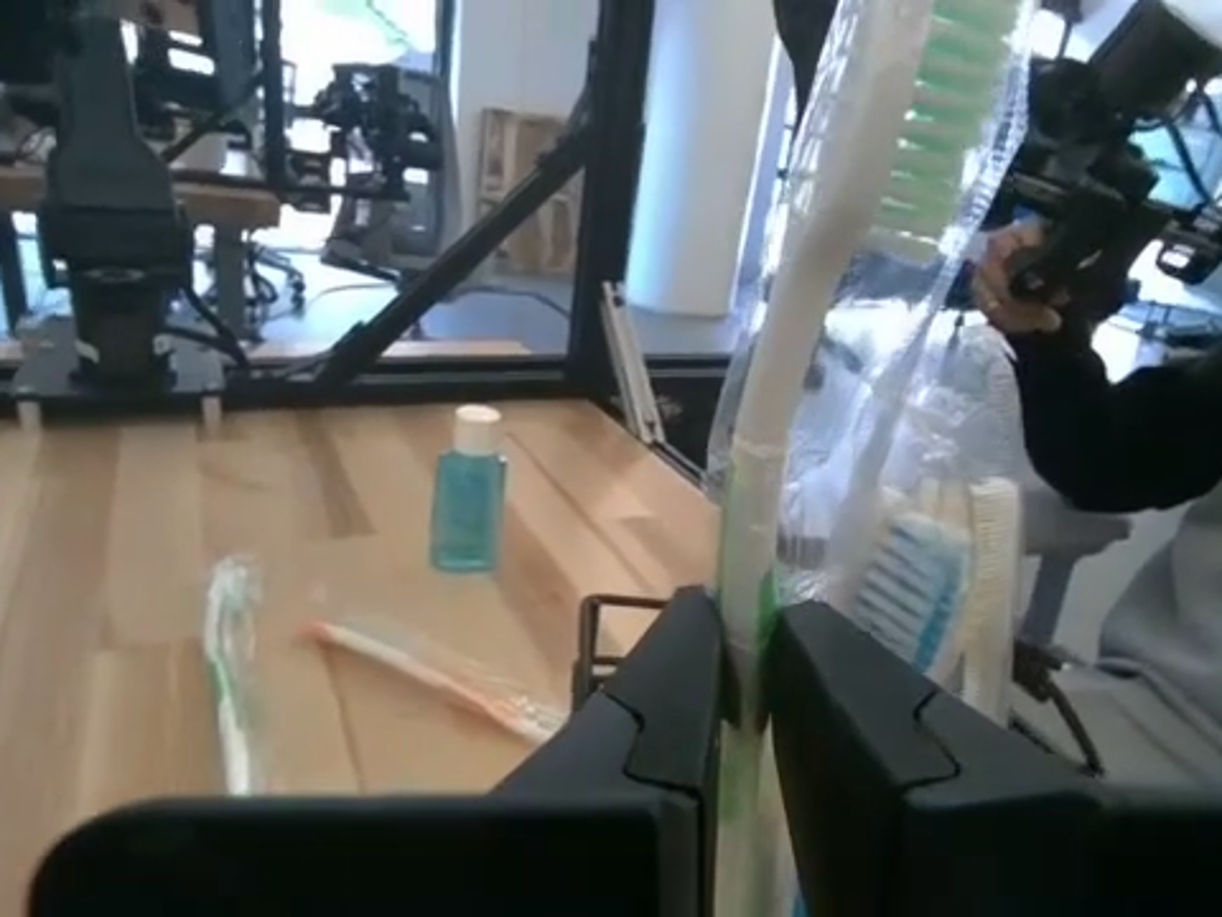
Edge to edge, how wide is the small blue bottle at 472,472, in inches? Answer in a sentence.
The small blue bottle at 472,472 measures 1.4 inches across.

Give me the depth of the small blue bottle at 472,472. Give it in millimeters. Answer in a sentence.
The camera sees the small blue bottle at 472,472 at a depth of 428 millimeters.

